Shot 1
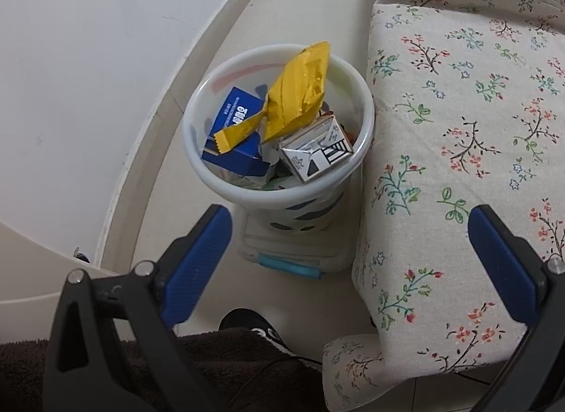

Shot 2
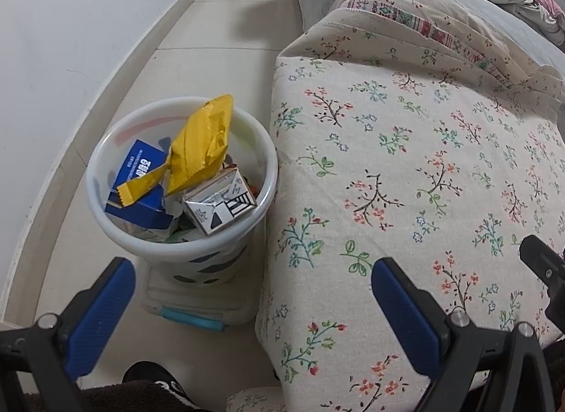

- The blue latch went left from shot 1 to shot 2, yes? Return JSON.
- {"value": "yes"}
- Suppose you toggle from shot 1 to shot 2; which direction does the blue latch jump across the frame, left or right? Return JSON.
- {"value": "left"}
